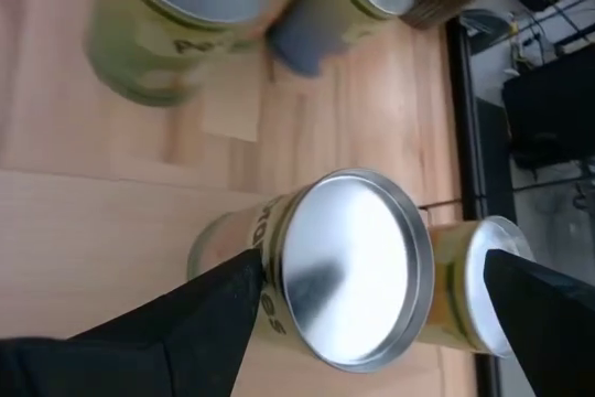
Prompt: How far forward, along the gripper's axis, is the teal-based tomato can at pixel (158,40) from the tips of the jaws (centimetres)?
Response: 8.1 cm more.

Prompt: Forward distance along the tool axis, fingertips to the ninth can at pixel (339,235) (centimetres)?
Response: I'd say 1.8 cm.

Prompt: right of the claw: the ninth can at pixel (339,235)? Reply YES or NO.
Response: NO

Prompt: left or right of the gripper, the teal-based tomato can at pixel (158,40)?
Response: Left, no doubt.

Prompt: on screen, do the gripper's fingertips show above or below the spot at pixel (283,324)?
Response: In the picture, the gripper's fingertips are above the spot at pixel (283,324).

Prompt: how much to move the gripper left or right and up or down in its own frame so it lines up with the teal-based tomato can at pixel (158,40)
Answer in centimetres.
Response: The gripper should go 9.5 cm to the left and 6.8 cm up.

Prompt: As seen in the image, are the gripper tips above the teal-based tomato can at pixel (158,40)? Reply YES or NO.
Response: NO.

